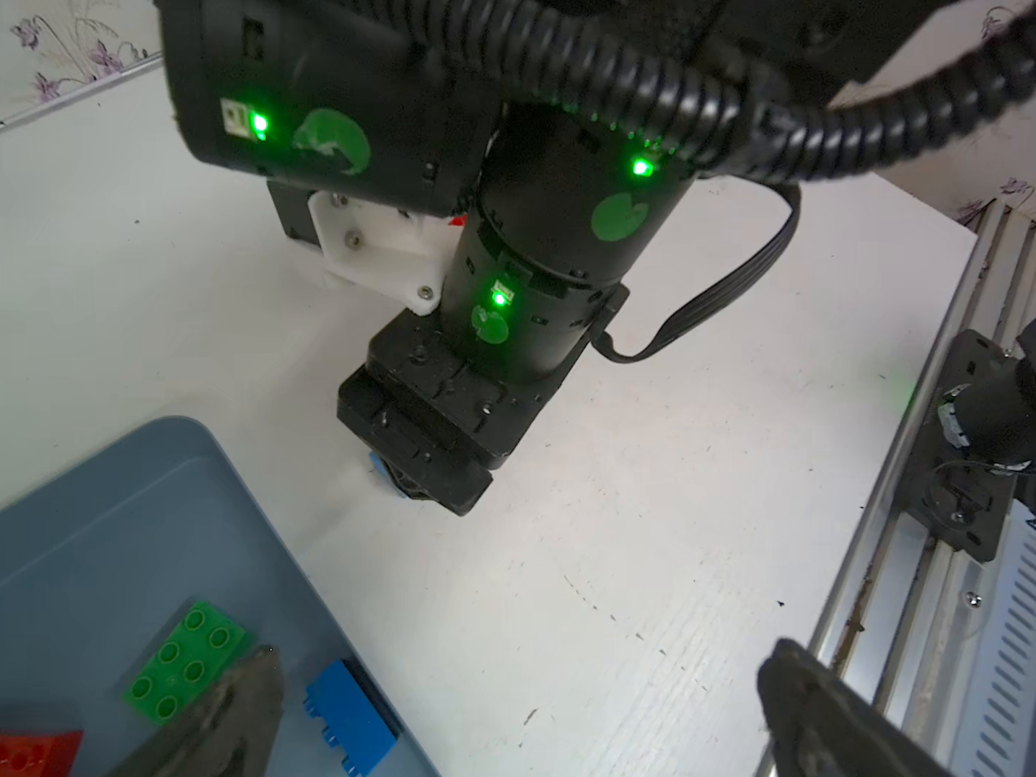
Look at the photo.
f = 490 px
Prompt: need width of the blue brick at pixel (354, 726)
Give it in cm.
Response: approx. 2.7 centimetres

